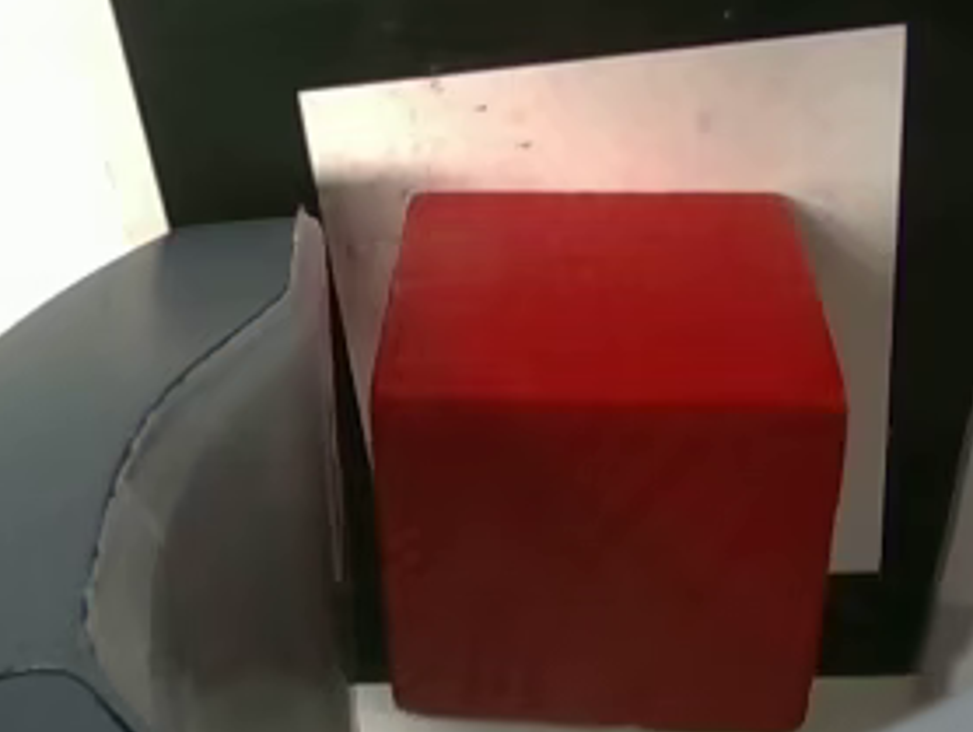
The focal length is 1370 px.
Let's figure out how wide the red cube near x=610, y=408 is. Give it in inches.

About 1.5 inches, judging by the image.

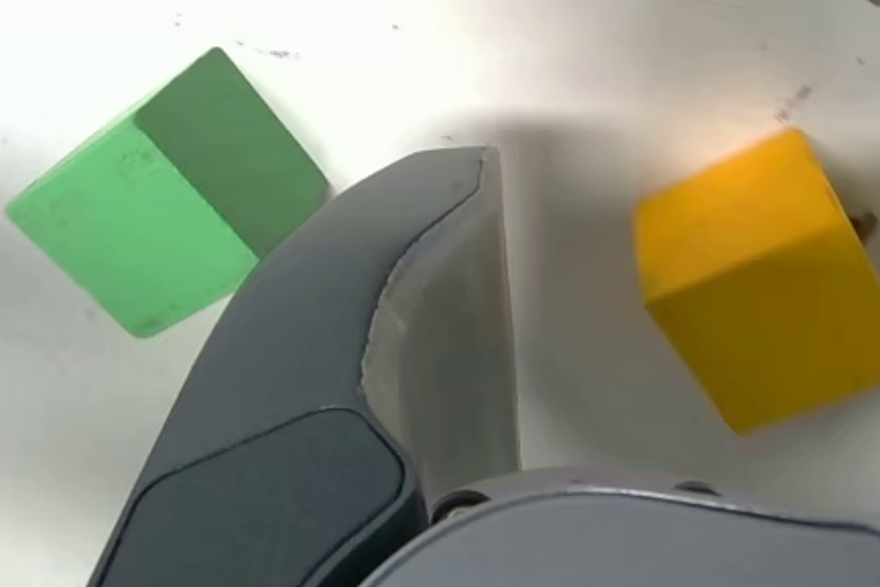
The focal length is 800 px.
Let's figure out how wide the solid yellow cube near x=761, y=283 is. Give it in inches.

About 1.5 inches, judging by the image.

